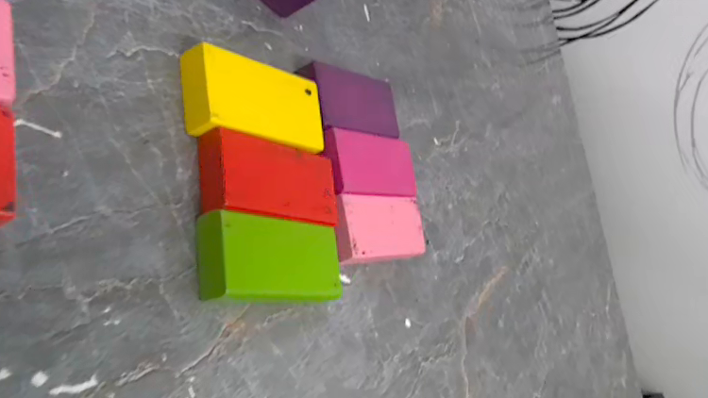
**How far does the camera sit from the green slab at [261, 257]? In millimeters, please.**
236 millimeters

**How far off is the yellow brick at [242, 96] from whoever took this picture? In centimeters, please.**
24.6 centimeters

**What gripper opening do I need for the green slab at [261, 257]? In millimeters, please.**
30 millimeters

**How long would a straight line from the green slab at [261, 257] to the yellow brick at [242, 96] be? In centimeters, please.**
6.0 centimeters

